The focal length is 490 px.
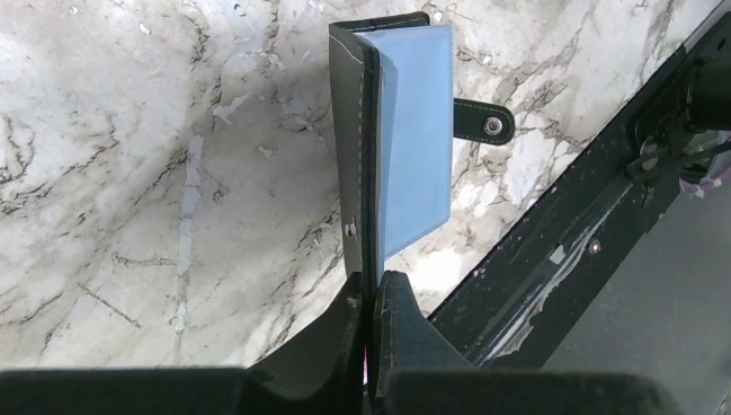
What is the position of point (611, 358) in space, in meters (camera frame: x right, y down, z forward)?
(0.235, 0.144, 0.445)

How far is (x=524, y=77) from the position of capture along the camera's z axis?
32.1 centimetres

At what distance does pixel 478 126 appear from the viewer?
253mm

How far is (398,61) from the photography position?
19.3 centimetres

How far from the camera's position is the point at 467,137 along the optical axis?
25.6cm

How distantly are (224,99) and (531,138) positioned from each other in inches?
8.30

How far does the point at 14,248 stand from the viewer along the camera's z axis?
193 mm

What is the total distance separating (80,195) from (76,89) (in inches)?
1.61

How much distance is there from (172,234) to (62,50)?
0.08m

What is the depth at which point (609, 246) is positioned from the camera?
40.8 centimetres

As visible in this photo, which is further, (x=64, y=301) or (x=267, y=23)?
(x=267, y=23)

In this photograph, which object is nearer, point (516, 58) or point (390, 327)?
point (390, 327)

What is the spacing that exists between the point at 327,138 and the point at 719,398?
2.293 feet

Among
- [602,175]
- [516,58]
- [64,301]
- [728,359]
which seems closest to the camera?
[64,301]

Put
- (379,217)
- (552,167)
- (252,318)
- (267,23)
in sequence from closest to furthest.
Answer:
(379,217)
(267,23)
(252,318)
(552,167)

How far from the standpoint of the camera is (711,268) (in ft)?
1.75

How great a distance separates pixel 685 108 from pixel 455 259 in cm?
27.5

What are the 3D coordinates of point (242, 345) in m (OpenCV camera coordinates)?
(-0.062, 0.070, 0.250)

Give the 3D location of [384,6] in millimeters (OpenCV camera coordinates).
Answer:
(11, -105, 258)

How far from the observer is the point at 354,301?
0.12 m

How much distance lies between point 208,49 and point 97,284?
0.11 m

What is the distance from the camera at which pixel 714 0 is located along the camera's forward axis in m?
0.44

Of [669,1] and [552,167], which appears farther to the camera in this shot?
[669,1]
